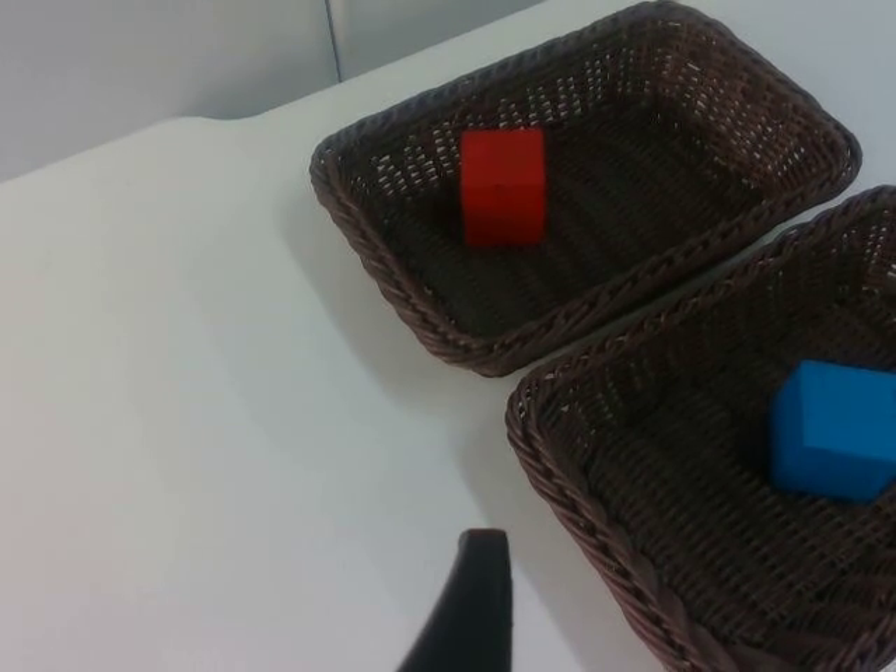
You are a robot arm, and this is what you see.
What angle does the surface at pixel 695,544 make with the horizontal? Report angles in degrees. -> About 2°
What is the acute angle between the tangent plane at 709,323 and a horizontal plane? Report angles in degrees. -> About 70°
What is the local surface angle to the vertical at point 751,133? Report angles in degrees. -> About 24°
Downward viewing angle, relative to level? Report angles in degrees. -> About 56°
